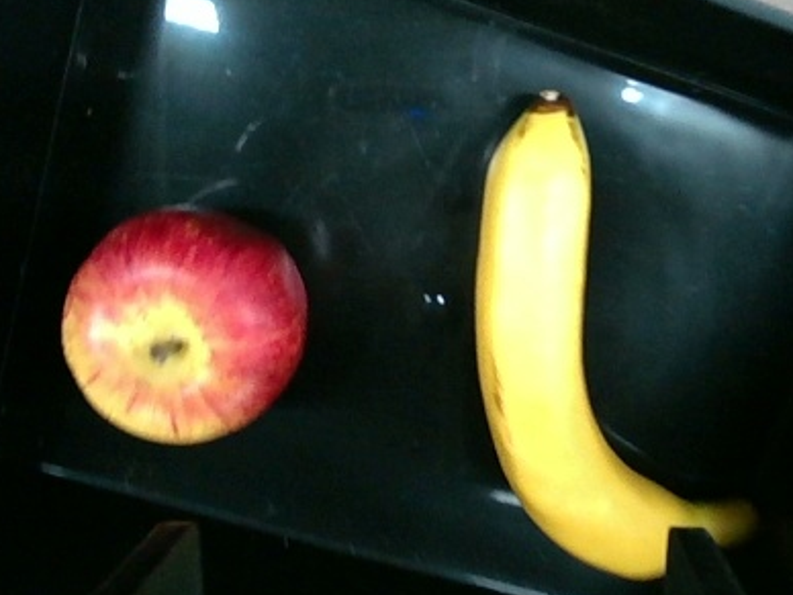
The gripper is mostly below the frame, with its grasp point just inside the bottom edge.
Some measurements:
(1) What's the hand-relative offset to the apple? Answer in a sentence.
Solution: My fingers reach the apple once I move 3 inches left, 2 inches up and 3 inches forward.
